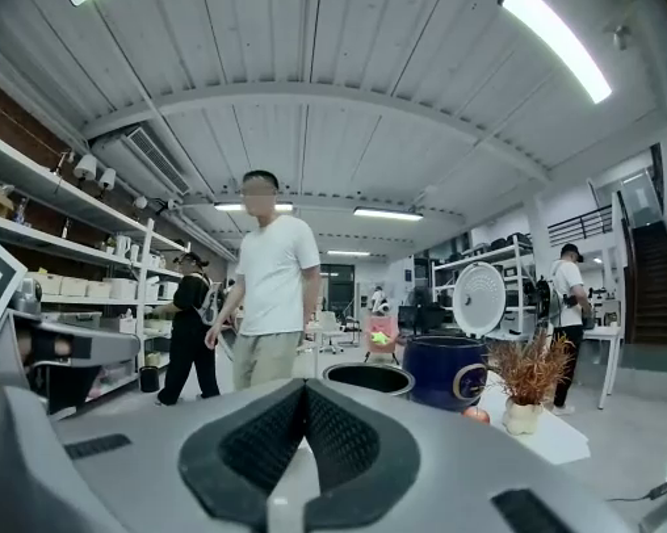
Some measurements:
Q: Is the point at 486,351 farther from the camera than the point at 256,378, or is it the other way around? Reply in plain English.
A: The point at 256,378 sits farther back.
Q: Is the pot at 368,380 farther from the camera than the point at 227,188, or is it the other way around? Reply in plain English.
A: The point at 227,188 sits farther back.
Q: Is the point at 444,167 farther from the camera than the point at 221,383, or is it the other way around? Reply in plain English.
A: The point at 444,167 sits farther back.
Q: Is the point at 486,208 farther from the camera than the point at 327,330, or is it the other way around? Reply in plain English.
A: The point at 327,330 sits farther back.
Q: Determine the distance from the point at 486,351 to the pot at 368,380. Report lengths in metres. Reply in plain English.
A: Roughly 0.4 m.
Q: Calculate the distance from the point at 221,383 to the point at 227,188. Report lengths in metres. Reply in plain English.
A: It's about 2.9 m.
